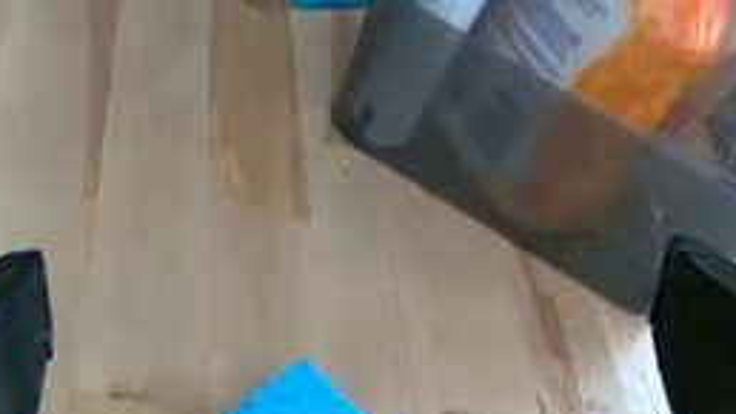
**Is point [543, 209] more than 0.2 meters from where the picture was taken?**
yes

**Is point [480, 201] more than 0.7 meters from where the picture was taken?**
no

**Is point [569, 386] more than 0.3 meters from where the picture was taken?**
yes

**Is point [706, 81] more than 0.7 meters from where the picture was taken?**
no

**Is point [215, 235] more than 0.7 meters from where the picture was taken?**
no

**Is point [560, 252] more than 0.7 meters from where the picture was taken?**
no

